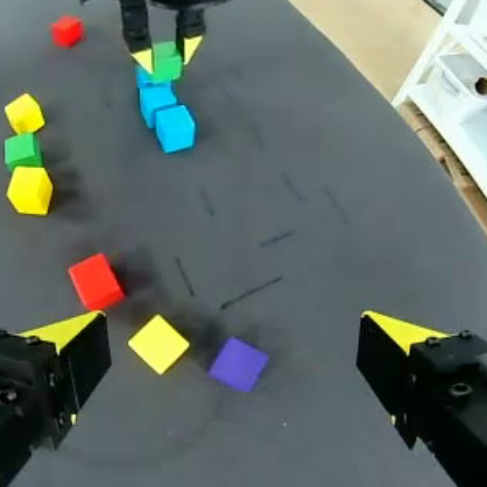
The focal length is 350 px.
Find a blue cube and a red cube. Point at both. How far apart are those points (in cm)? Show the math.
Blue cube: at (175, 124), depth ≈ 31.3 cm
Red cube: at (94, 280), depth ≈ 22.5 cm
Difference across the image ≈ 13.3 cm
Depth difference = 31.3 - 22.5 = 8.8 cm
Total distance = √(difference across the image² + depth difference²) = √(13.3² + 8.8²) = 15.9 cm
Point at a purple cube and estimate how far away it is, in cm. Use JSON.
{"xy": [241, 362], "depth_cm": 21.5}
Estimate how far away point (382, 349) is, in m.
0.091
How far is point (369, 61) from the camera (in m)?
1.772
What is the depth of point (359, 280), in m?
0.297
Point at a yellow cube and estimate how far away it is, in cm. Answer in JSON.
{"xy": [157, 343], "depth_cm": 21.2}
